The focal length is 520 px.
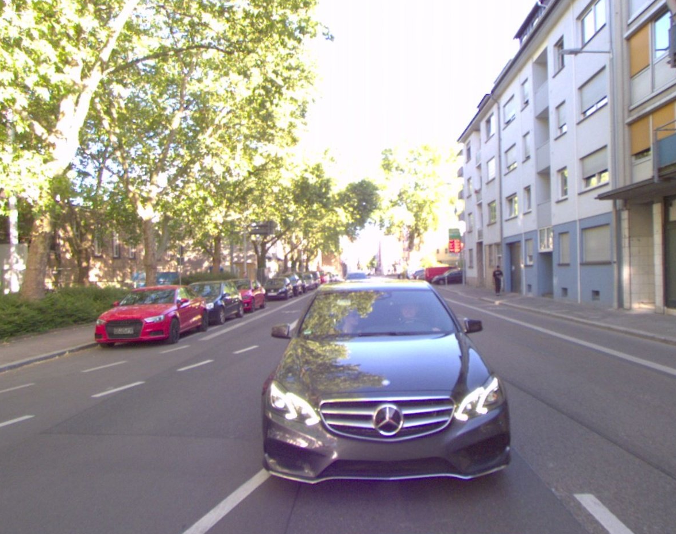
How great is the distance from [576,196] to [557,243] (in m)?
2.85

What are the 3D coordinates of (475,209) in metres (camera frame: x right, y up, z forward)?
(10.80, 4.40, 40.14)

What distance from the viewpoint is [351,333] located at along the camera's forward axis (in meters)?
5.71

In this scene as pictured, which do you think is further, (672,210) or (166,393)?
(672,210)

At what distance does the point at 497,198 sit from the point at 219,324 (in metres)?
22.6

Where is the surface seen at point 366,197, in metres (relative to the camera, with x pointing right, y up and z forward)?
(2.80, 6.24, 47.26)

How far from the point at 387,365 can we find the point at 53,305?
14.3 metres

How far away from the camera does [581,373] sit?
8.24 m

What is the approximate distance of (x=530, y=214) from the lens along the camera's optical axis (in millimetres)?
26626

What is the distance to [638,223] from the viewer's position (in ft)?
54.0

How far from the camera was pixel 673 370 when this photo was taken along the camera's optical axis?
27.7ft

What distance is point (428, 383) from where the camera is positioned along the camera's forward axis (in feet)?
12.4

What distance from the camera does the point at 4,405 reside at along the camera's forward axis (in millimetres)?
7563

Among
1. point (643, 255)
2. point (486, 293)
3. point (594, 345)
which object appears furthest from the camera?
point (486, 293)

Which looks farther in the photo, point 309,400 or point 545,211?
point 545,211

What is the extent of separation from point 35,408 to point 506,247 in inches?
1126

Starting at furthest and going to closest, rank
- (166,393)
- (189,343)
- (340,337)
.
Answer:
(189,343), (166,393), (340,337)

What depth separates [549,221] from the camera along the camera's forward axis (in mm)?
24100

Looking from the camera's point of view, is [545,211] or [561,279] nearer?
[561,279]

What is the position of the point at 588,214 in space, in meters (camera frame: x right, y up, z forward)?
(9.65, 1.99, 19.64)

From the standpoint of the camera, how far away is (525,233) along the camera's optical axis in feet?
91.2

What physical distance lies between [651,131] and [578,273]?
6.80 meters

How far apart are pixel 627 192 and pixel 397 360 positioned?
13.3 meters
